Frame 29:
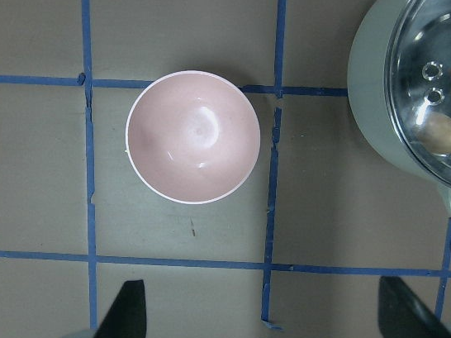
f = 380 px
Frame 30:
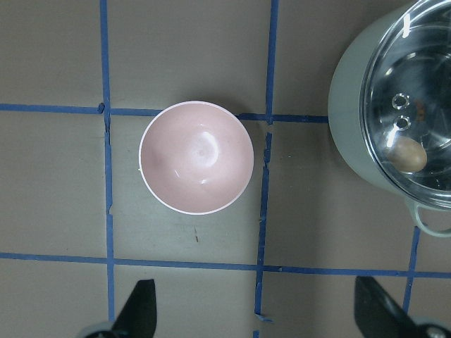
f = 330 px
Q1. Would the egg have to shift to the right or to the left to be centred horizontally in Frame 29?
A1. Left

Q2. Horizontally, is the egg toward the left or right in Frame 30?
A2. Right

